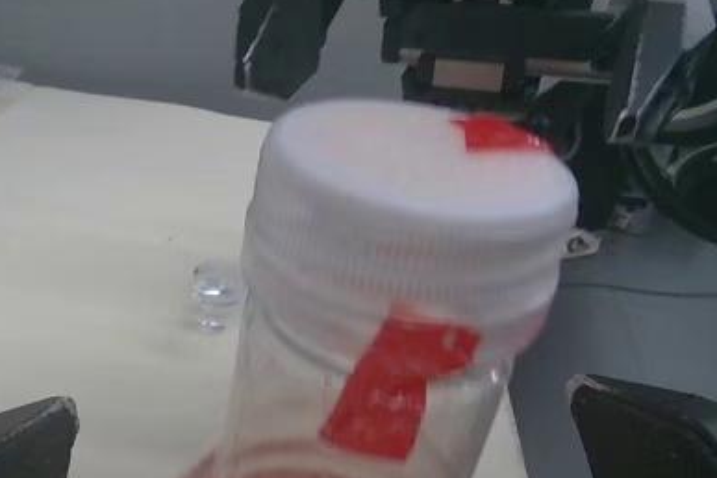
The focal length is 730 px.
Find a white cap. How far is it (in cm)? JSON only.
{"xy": [375, 219], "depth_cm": 7.0}
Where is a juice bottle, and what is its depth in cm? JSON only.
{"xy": [419, 308], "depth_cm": 7.4}
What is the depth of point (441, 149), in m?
0.081
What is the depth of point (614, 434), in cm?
8.8
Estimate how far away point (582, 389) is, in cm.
9.4
